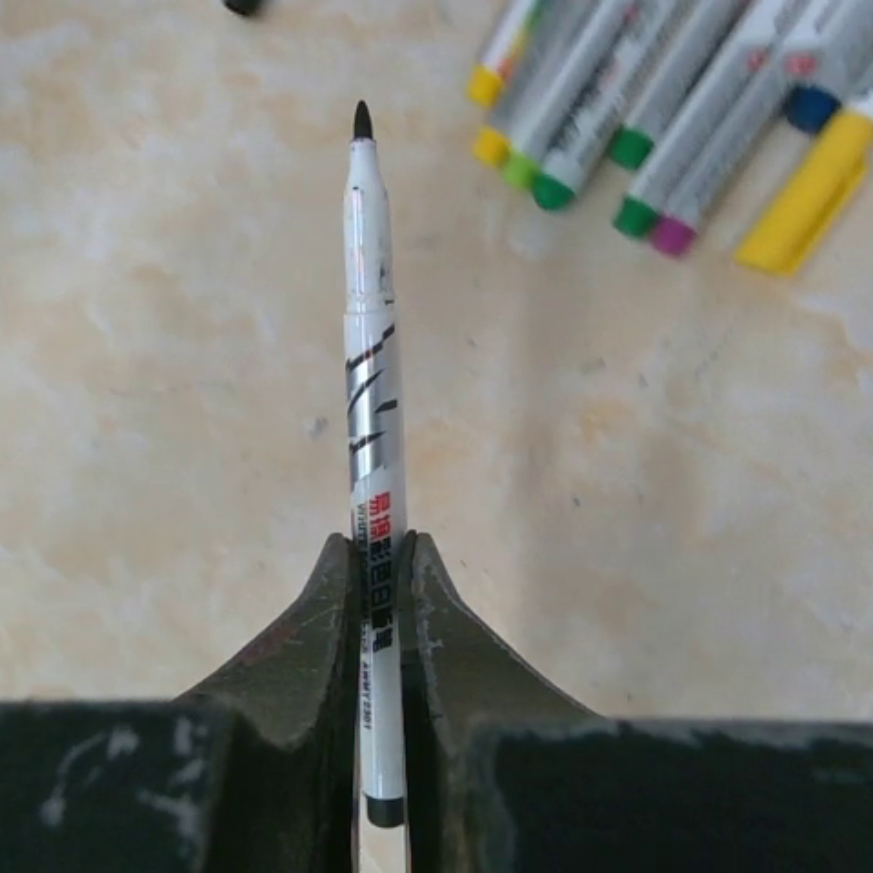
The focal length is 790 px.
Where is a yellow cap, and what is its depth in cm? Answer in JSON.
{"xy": [792, 226], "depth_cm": 18.6}
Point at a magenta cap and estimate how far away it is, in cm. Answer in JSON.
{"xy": [673, 237], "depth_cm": 19.6}
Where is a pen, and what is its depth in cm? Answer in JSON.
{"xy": [373, 413], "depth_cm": 12.6}
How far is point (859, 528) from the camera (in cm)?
18.7
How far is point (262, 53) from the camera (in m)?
0.251
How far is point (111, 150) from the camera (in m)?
0.272
